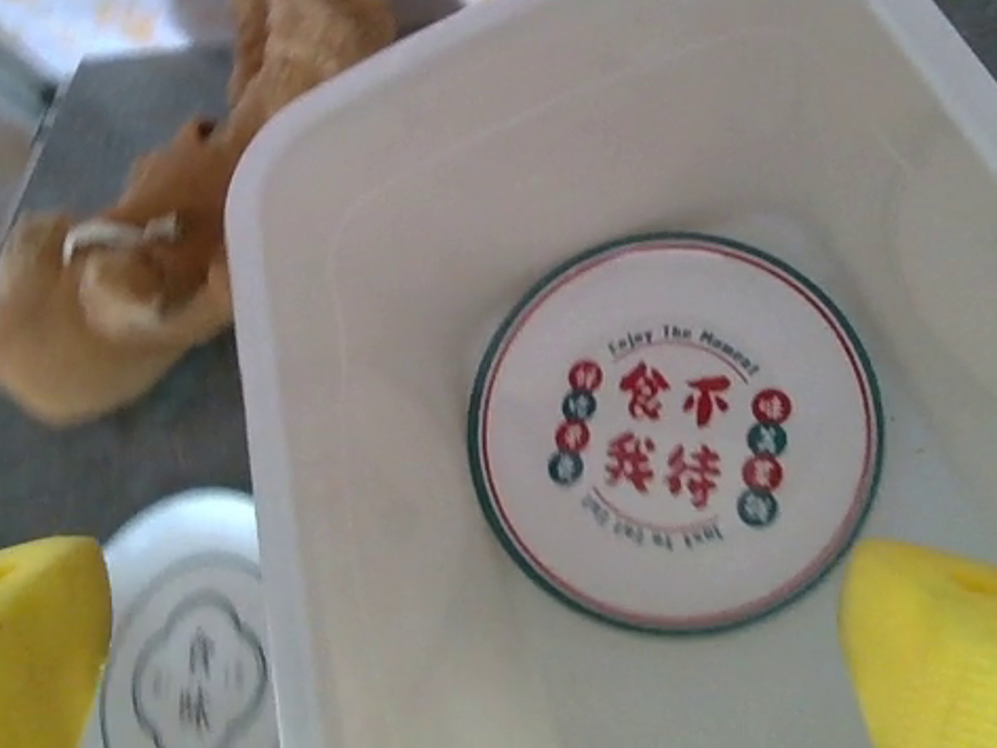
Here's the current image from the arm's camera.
<question>With pixel x increasing to the right, is the plastic bin seen at x=740, y=70's x-coordinate minus the image centre's x negative or positive?</question>
<answer>Positive</answer>
<question>If this photo were cut into a left photo and a right photo, which one, left or right, would the plastic bin seen at x=740, y=70 mostly fit into?</question>
<answer>Right</answer>
